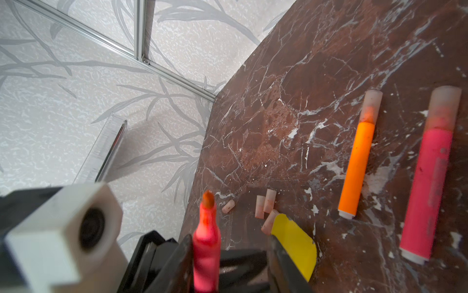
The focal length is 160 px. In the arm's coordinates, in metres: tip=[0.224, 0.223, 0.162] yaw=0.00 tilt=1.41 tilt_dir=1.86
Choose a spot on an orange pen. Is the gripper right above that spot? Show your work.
Orange pen: at (373, 98)
Going straight down, the gripper lands at: (226, 242)
Error right in the image: about 0.087 m
Error up in the image: about 0.132 m
Image right, in the arm's axes = (cos(yaw), sin(yaw)) = (cos(0.00), sin(0.00)) = (1.000, 0.000)
Image up, in the arm's axes = (-sin(yaw), cos(yaw)) = (0.000, 1.000)
Move = error right * image right + error up * image up = 0.087 * (1.000, 0.000) + 0.132 * (0.000, 1.000) = (0.087, 0.132) m
New position = tip + move = (0.224, 0.223) + (0.087, 0.132) = (0.311, 0.355) m
Distance to move = sqrt(0.087^2 + 0.132^2) = 0.158 m
Lined up (within 0.02 m)? 0.158 >= 0.02, so no
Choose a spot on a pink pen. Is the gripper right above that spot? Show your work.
Pink pen: at (207, 235)
Going straight down, the gripper lands at: (226, 242)
Error right in the image: about 0.010 m (as if seen from straight overhead; perspective puts the point's pixel left of the landing spot)
Error up in the image: about -0.002 m
Image right, in the arm's axes = (cos(yaw), sin(yaw)) = (cos(0.00), sin(0.00)) = (1.000, 0.000)
Image up, in the arm's axes = (-sin(yaw), cos(yaw)) = (0.000, 1.000)
Move = error right * image right + error up * image up = 0.010 * (1.000, 0.000) + (-0.002) * (0.000, 1.000) = (0.010, -0.002) m
New position = tip + move = (0.224, 0.223) + (0.010, -0.002) = (0.234, 0.221) m
Distance to move = sqrt(0.010^2 + (-0.002)^2) = 0.010 m
Lined up (within 0.02 m)? 0.010 < 0.02, so yes
